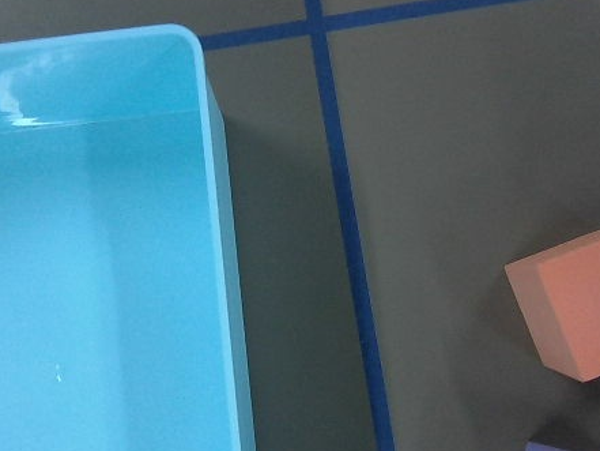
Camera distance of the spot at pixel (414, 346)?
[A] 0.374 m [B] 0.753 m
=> A
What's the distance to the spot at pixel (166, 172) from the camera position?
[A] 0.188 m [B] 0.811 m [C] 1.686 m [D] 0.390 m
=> D
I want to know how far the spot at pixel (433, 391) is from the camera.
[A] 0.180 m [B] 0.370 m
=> B
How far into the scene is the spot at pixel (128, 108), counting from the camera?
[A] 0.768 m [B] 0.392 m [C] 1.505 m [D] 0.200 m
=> B
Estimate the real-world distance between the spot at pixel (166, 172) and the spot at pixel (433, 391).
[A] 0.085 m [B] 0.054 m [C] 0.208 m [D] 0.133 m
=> C
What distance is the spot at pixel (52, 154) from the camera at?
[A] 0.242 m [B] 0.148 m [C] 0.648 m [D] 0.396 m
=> D
